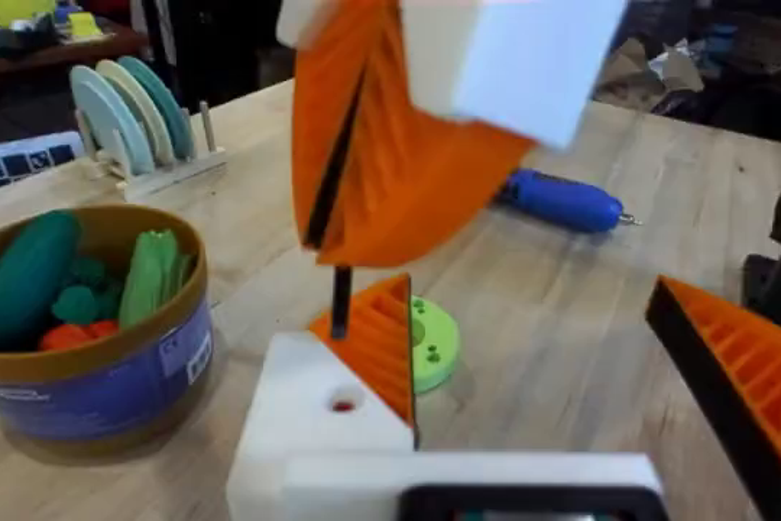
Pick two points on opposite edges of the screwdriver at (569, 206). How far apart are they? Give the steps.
Physical size ≈ 4.7 cm
Edges: (564, 227), (576, 182)
Size in the image = √((576 - 564)² + (227 - 182)²) = 47 px
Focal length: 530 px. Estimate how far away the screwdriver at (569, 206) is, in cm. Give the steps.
Depth = focal length · physical size / size in the image = 530 · 4.7 / 47 = 53.0 cm
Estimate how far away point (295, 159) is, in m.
0.134
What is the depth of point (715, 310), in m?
0.144
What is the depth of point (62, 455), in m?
0.305
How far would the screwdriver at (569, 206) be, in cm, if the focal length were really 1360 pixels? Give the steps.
Depth = focal length · physical size / size in the image = 1360 · 4.7 / 47 = 136.0 cm
